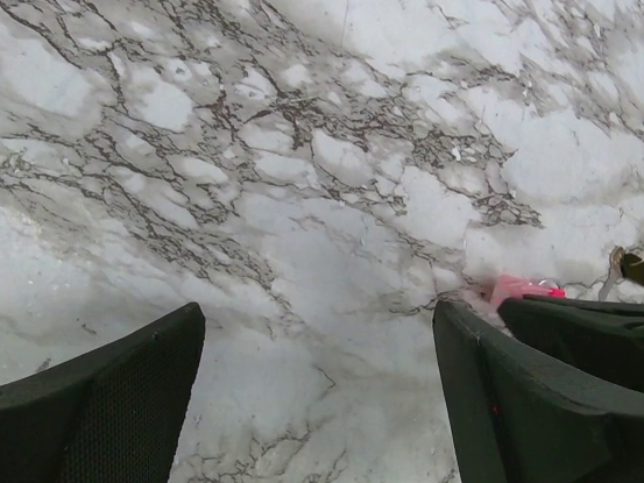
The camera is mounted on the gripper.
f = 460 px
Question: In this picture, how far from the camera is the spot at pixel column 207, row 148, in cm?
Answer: 21.2 cm

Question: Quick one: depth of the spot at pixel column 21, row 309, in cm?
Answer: 17.4 cm

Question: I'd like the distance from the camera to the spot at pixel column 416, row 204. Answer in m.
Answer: 0.266 m

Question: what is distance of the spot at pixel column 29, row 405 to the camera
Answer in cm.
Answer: 6.9 cm

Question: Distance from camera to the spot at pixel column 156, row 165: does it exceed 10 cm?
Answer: Yes

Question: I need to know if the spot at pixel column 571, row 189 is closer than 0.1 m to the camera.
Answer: No

